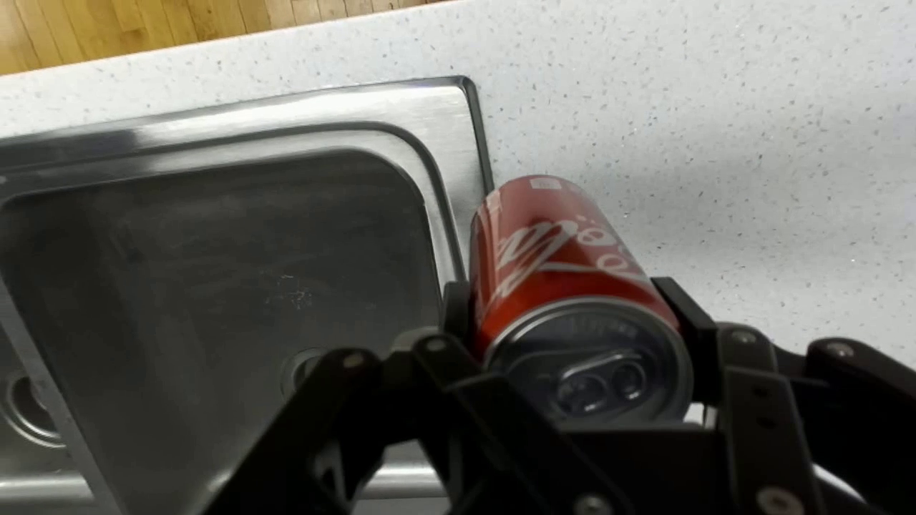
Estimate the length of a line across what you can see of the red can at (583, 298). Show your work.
Real size ≈ 5.1 cm
Edges: (472, 300), (662, 298)
Size in the image = √((662 − 472)² + (300 − 298)²) = 190 px
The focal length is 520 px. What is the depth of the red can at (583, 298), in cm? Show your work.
Distance from the camera = focal length × real size / size in the image = 520 × 5.1 / 190 = 14.0 cm
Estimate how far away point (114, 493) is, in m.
0.513
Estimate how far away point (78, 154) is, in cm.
36.9
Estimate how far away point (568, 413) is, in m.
0.139
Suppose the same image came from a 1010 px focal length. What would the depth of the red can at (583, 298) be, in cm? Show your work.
Distance from the camera = focal length × real size / size in the image = 1010 × 5.1 / 190 = 27.1 cm
